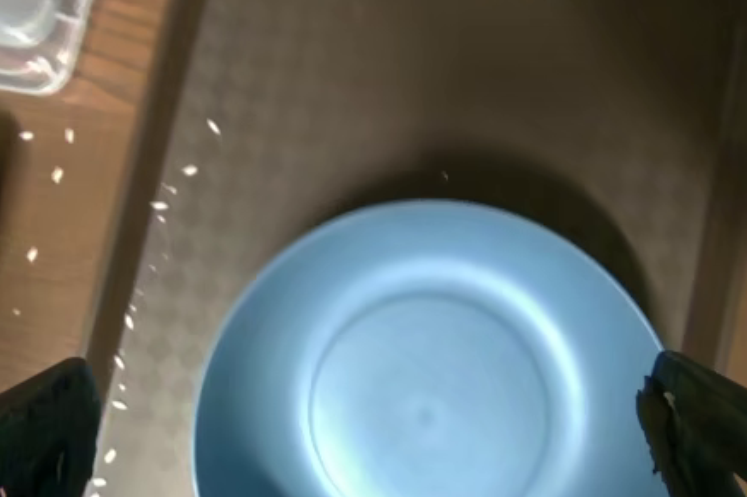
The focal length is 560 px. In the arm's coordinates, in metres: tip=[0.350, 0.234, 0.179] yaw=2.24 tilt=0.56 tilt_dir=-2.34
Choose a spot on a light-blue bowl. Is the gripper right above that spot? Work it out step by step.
Light-blue bowl: at (436, 350)
Spot straight below the gripper: (392, 318)
Offset right in the image ≈ 0.021 m
Offset up in the image ≈ -0.015 m
Image right, in the arm's axes = (cos(yaw), sin(yaw)) = (cos(2.24), sin(2.24)) = (-0.620, 0.784)
Image up, in the arm's axes = (-sin(yaw), cos(yaw)) = (-0.784, -0.620)
Move = offset right × image right + offset up × image up = 0.021 × (-0.620, 0.784) + (-0.015) × (-0.784, -0.620) = (-0.001, 0.026) m
Goal = tip + move = (0.350, 0.234) + (-0.001, 0.026) = (0.349, 0.260) m
Length of the move = √((-0.001)² + 0.026²) = 0.026 m
Lined up (within 0.02 m)? 0.026 ≥ 0.02, so no
